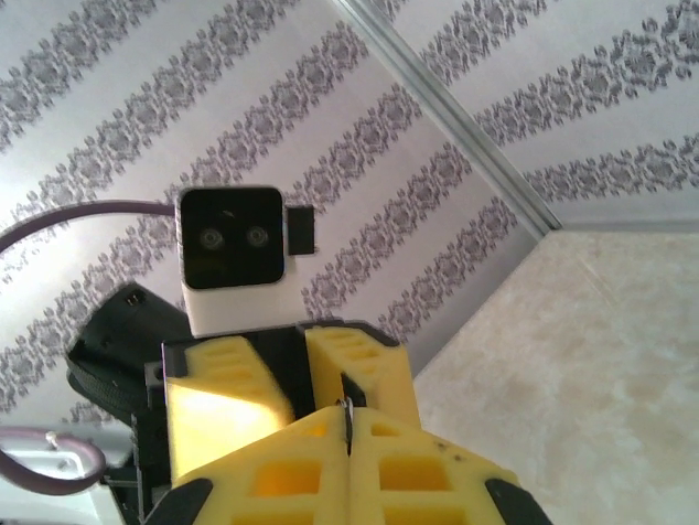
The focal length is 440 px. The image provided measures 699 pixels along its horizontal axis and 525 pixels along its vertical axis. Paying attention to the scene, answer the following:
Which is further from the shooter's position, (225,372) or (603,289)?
(603,289)

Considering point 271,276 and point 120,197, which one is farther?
point 120,197

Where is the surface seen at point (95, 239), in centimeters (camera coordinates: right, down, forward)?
(-40.1, -3.6, 67.8)

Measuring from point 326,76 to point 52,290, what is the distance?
1.831 feet

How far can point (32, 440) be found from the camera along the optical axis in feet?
0.969

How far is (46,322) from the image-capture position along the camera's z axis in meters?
0.675

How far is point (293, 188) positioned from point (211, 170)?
0.136 m

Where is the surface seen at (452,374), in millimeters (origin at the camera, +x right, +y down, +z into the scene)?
(157, 171, 659)

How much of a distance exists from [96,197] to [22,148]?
4.86 inches

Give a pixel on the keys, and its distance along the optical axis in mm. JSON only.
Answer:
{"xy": [348, 415], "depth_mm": 85}

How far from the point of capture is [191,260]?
17.0 cm

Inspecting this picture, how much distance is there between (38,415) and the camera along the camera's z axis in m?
0.683

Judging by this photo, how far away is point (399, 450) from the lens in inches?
2.82

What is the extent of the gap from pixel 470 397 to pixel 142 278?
533mm

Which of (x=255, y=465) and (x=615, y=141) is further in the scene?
(x=615, y=141)

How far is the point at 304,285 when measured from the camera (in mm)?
744

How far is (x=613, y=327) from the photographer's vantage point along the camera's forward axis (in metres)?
0.486

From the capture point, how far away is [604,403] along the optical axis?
1.379 ft
